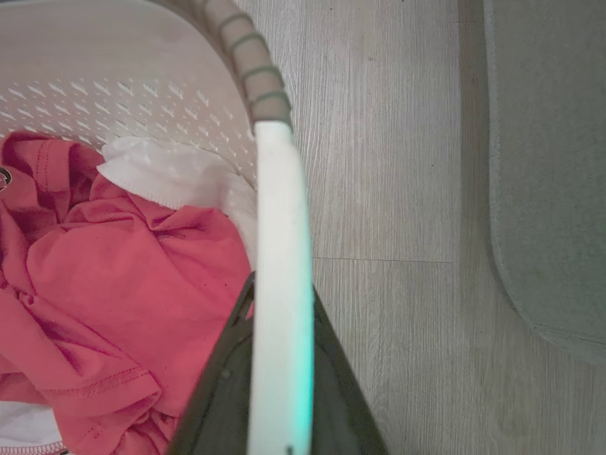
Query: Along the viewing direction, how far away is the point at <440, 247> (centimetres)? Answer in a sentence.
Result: The point at <440, 247> lies at roughly 35.6 centimetres from the camera.
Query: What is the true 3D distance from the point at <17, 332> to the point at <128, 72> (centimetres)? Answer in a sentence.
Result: Between the point at <17, 332> and the point at <128, 72>, the distance is 12.7 centimetres.
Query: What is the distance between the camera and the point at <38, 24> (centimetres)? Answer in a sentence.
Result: The camera's distance to the point at <38, 24> comes out to 10.4 centimetres.
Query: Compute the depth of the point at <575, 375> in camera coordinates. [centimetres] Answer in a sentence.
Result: The camera sees the point at <575, 375> at a depth of 32.6 centimetres.
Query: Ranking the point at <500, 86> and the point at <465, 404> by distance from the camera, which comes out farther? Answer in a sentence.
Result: In this photo, of the point at <500, 86> and the point at <465, 404>, the more distant one is the point at <465, 404>.
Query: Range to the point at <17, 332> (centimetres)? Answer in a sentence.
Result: From the viewpoint of this photo, the point at <17, 332> is 12.7 centimetres away.
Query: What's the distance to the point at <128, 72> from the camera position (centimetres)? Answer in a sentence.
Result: Relative to the camera, the point at <128, 72> sits at a depth of 12.7 centimetres.
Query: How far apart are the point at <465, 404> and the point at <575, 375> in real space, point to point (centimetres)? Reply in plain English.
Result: Straight-line distance, the point at <465, 404> to the point at <575, 375>: 11.4 centimetres.
